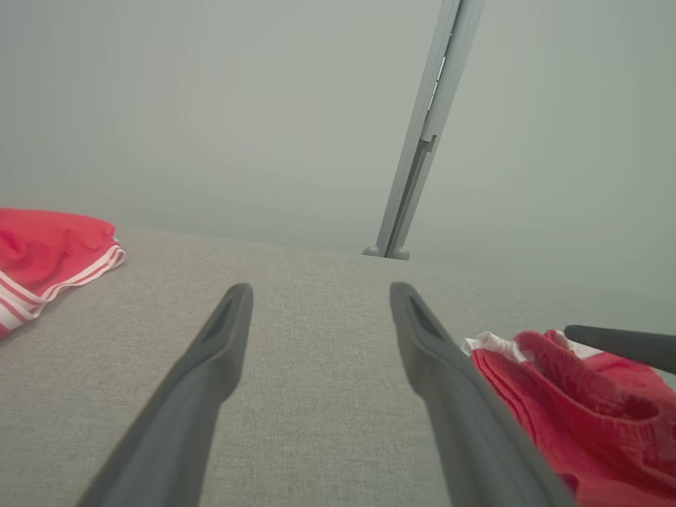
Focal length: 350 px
### Guess how far the spot at pixel 32,422 is from the lens. No need to be exact.
19 cm

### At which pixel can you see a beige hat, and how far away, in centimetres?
I can't tell, because I don't see any beige hat.

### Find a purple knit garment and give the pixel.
No purple knit garment in view, so I can't say.

### Calculate the distance from the spot at pixel 527,234 to the spot at pixel 403,439. No need to be exact.
78 cm

### Estimate depth: the garment located at 615,422. No need to be exact.
23 cm

